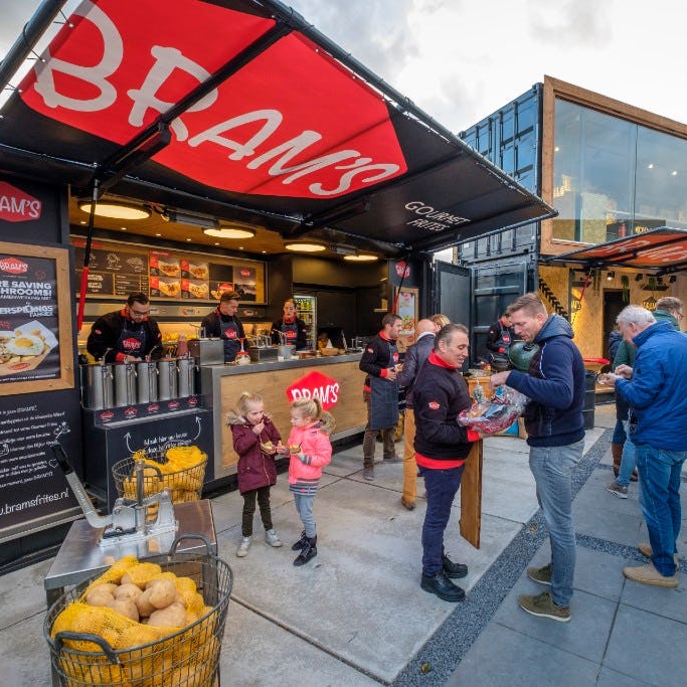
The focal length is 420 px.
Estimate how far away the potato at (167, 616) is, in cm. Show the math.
Opposite edges: (148, 617), (187, 617)
True span ≈ 13.5 cm
Span in pixels = 187 - 148 = 39 px
Distance = focal length × true span / span in pixels = 420 × 13.5 / 39 = 145.4 cm
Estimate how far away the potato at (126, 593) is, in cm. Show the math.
Opposite edges: (112, 591), (143, 593)
True span ≈ 11.3 cm
Span in pixels = √((143 - 112)² + (593 - 591)²) = 31 px
Distance = focal length × true span / span in pixels = 420 × 11.3 / 31 = 153.1 cm
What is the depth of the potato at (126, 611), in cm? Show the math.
Opposite edges: (109, 604), (139, 619)
True span ≈ 11.9 cm
Span in pixels = √((139 - 109)² + (619 - 604)²) = 34 px
Distance = focal length × true span / span in pixels = 420 × 11.9 / 34 = 147.0 cm
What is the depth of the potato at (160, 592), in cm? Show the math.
Opposite edges: (145, 594), (178, 594)
True span ≈ 12.4 cm
Span in pixels = 178 - 145 = 33 px
Distance = focal length × true span / span in pixels = 420 × 12.4 / 33 = 157.8 cm
